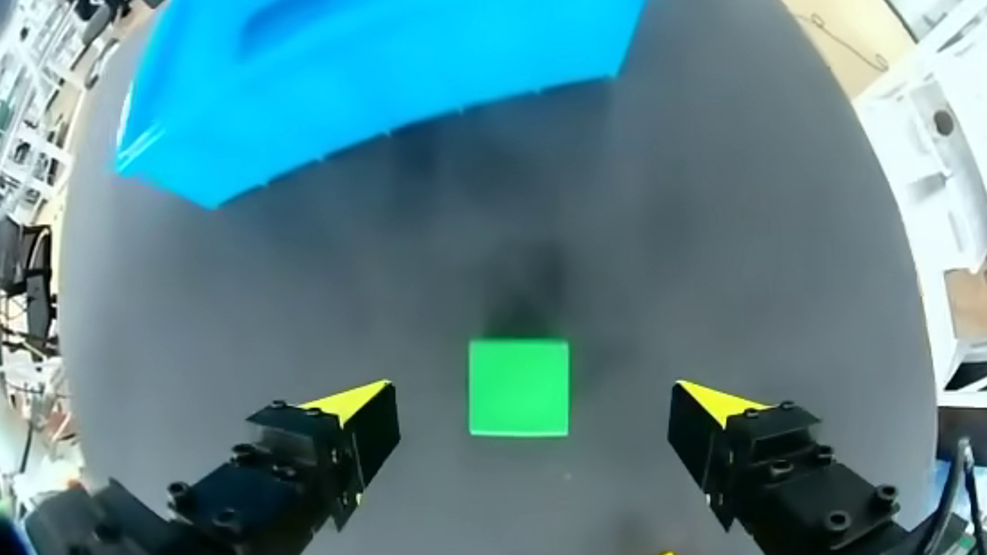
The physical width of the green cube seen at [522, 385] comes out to 3.0 cm.
